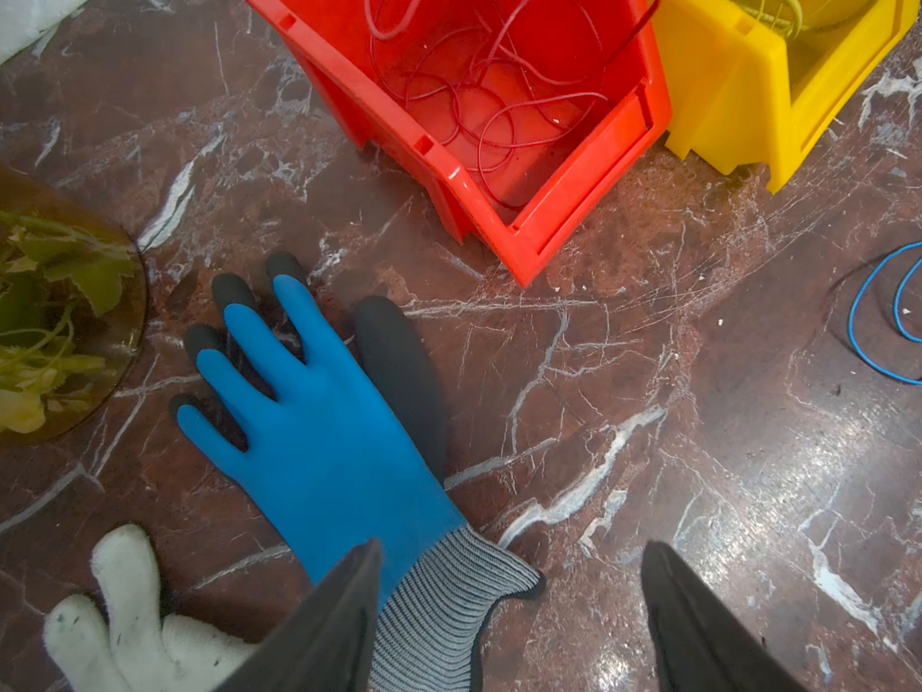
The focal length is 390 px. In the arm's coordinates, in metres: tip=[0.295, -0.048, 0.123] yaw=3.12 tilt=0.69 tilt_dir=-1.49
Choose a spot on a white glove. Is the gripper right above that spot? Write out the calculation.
White glove: at (182, 657)
Where the gripper would land: (526, 494)
Offset right in the picture ≈ -0.167 m
Offset up in the picture ≈ -0.069 m
Picture right, in the arm's axes = (cos(yaw), sin(yaw)) = (cos(3.12), sin(3.12)) = (-1.000, 0.022)
Picture up, in the arm's axes = (-sin(yaw), cos(yaw)) = (-0.022, -1.000)
Move = offset right · picture right + offset up · picture up = -0.167 · (-1.000, 0.022) + (-0.069) · (-0.022, -1.000) = (0.169, 0.065) m
Goal = tip + move = (0.295, -0.048) + (0.169, 0.065) = (0.464, 0.017) m
Distance to move = √(0.169² + 0.065²) = 0.181 m
Lined up (within 0.02 m)? 0.181 ≥ 0.02, so no
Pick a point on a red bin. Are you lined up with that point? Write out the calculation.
Red bin: at (547, 39)
Where the gripper would land: (526, 494)
Offset right in the picture ≈ 0.016 m
Offset up in the picture ≈ 0.234 m
Picture right, in the arm's axes = (cos(yaw), sin(yaw)) = (cos(3.12), sin(3.12)) = (-1.000, 0.022)
Picture up, in the arm's axes = (-sin(yaw), cos(yaw)) = (-0.022, -1.000)
Move = offset right · picture right + offset up · picture up = 0.016 · (-1.000, 0.022) + 0.234 · (-0.022, -1.000) = (-0.021, -0.234) m
Goal = tip + move = (0.295, -0.048) + (-0.021, -0.234) = (0.274, -0.282) m
Distance to move = √((-0.021)² + (-0.234)²) = 0.235 m
Lined up (within 0.02 m)? 0.235 ≥ 0.02, so no
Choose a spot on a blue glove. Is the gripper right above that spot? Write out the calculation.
Blue glove: at (332, 469)
Where the gripper would land: (526, 494)
Offset right in the picture ≈ -0.094 m
Offset up in the picture ≈ 0.014 m
Picture right, in the arm's axes = (cos(yaw), sin(yaw)) = (cos(3.12), sin(3.12)) = (-1.000, 0.022)
Picture up, in the arm's axes = (-sin(yaw), cos(yaw)) = (-0.022, -1.000)
Move = offset right · picture right + offset up · picture up = -0.094 · (-1.000, 0.022) + 0.014 · (-0.022, -1.000) = (0.094, -0.016) m
Goal = tip + move = (0.295, -0.048) + (0.094, -0.016) = (0.389, -0.064) m
Distance to move = √(0.094² + (-0.016)²) = 0.095 m
Lined up (within 0.02 m)? 0.095 ≥ 0.02, so no
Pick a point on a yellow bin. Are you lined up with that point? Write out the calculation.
Yellow bin: at (766, 66)
Where the gripper would land: (526, 494)
Offset right in the picture ≈ 0.103 m
Offset up in the picture ≈ 0.167 m
Picture right, in the arm's axes = (cos(yaw), sin(yaw)) = (cos(3.12), sin(3.12)) = (-1.000, 0.022)
Picture up, in the arm's axes = (-sin(yaw), cos(yaw)) = (-0.022, -1.000)
Move = offset right · picture right + offset up · picture up = 0.103 · (-1.000, 0.022) + 0.167 · (-0.022, -1.000) = (-0.107, -0.165) m
Goal = tip + move = (0.295, -0.048) + (-0.107, -0.165) = (0.188, -0.213) m
Distance to move = √((-0.107)² + (-0.165)²) = 0.197 m
Lined up (within 0.02 m)? 0.197 ≥ 0.02, so no
